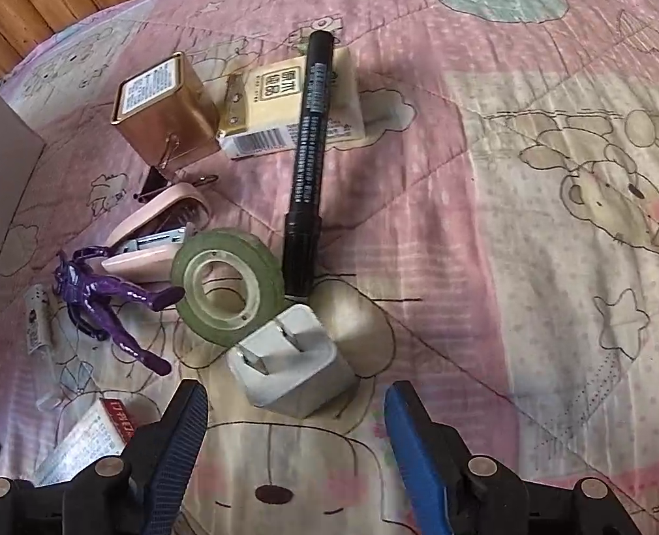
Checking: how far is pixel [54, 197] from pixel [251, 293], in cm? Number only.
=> 21.2
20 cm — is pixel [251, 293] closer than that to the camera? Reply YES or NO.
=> YES
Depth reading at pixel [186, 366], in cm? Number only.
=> 16.5
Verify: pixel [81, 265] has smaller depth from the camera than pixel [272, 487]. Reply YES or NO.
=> NO
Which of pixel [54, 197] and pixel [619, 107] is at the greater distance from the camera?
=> pixel [54, 197]
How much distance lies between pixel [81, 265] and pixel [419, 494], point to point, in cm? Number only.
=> 19.6
